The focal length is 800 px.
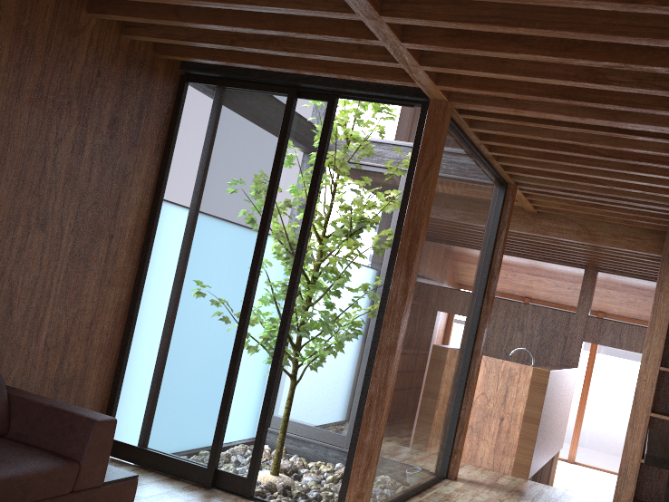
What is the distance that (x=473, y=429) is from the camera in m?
6.81

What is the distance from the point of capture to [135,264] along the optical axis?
187 inches

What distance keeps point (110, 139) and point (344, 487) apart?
2.22 metres

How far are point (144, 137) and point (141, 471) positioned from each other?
1877mm

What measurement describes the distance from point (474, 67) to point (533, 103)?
564 mm

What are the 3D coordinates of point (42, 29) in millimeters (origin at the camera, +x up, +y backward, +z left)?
(1019, -3842, 1343)

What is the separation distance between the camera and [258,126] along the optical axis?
462cm

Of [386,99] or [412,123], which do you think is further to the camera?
[412,123]

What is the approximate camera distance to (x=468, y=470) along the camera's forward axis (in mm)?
6467

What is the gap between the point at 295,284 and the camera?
4.44 meters

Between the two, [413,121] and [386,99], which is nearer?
[386,99]

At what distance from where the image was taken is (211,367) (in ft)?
14.9

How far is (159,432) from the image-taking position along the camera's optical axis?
4.61 meters

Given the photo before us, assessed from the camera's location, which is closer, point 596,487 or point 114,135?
point 114,135

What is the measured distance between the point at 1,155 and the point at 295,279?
157 centimetres

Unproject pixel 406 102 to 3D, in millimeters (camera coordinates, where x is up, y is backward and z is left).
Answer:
(793, -4321, -387)

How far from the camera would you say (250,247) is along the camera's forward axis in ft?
14.9

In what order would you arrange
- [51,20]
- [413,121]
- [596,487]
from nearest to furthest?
[51,20] → [413,121] → [596,487]

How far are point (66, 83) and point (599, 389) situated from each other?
886cm

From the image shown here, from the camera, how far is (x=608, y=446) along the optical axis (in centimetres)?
1071

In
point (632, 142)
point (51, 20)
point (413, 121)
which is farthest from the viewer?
point (413, 121)

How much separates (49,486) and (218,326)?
152 cm

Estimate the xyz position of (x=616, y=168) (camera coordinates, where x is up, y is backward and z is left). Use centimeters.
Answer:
(51, -483, -172)
